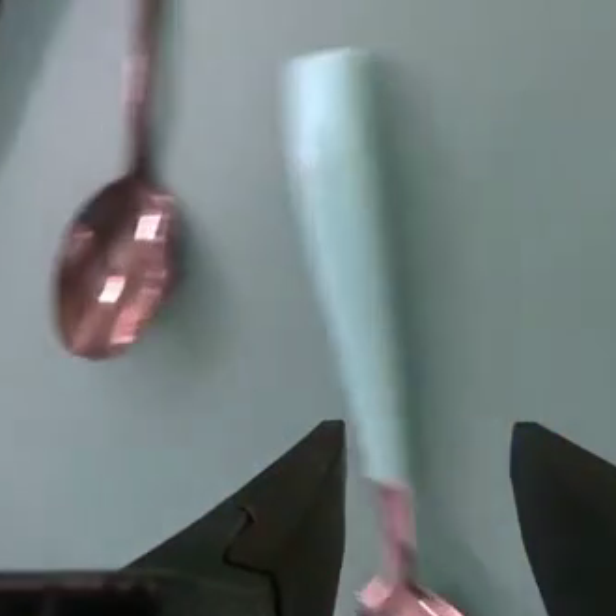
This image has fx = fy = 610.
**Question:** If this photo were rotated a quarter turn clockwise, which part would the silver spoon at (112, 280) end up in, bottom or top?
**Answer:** Top

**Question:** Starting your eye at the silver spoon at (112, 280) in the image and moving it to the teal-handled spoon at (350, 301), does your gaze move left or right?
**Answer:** Right

